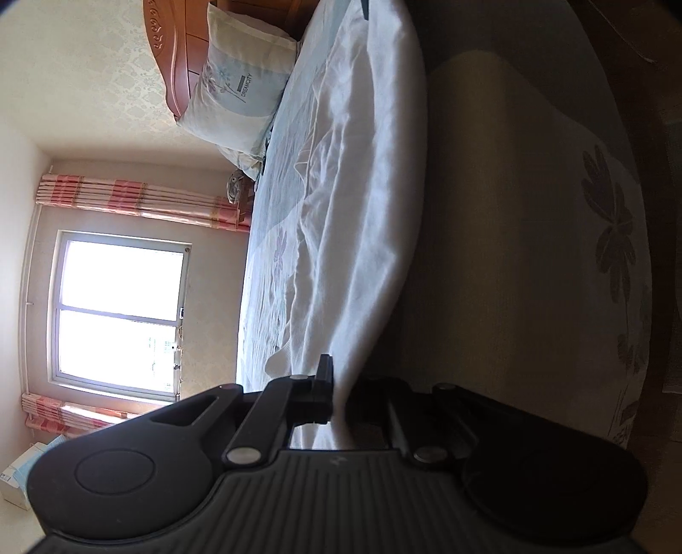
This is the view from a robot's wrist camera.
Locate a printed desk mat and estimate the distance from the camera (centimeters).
I don't see the printed desk mat anywhere in the frame.
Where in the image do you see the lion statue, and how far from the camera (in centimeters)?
I can't spot any lion statue.
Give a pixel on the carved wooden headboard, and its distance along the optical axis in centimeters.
(183,56), 98.0 cm
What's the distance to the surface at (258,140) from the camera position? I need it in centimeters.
about 119.4 cm
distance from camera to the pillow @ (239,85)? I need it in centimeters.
about 85.2 cm
